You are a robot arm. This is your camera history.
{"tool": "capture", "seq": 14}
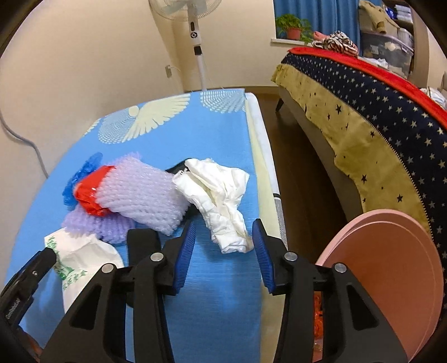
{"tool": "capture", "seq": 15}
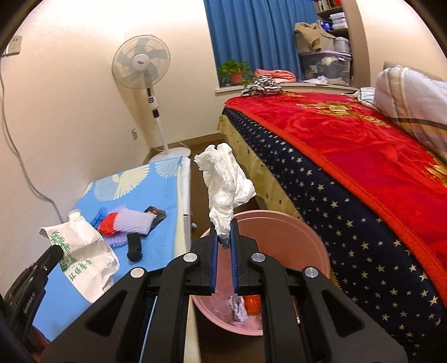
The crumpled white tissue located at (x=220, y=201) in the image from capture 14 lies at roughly 12 centimeters from the camera.
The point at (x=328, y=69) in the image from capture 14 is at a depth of 35 centimeters.
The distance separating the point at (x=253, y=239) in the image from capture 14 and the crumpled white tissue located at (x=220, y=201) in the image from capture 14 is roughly 4 centimeters.
